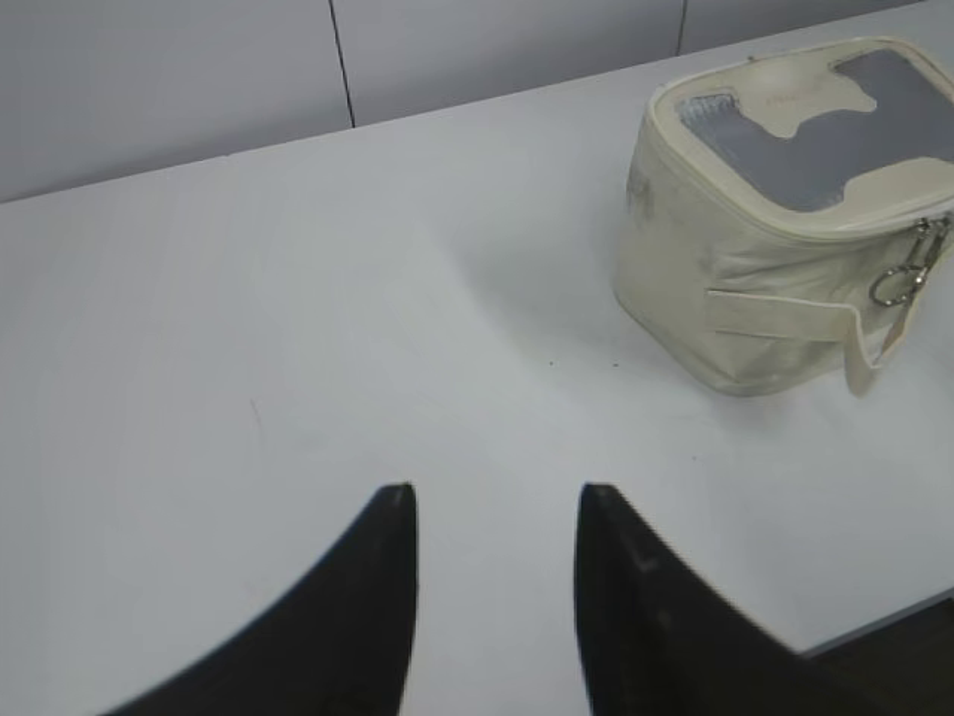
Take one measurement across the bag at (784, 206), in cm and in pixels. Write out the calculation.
Actual size ≈ 19.7 cm
Edges: (784, 55), (784, 388)
Size in pixels = 388 − 55 = 333 px
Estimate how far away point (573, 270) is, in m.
0.554
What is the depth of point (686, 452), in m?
0.434
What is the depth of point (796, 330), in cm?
38.6
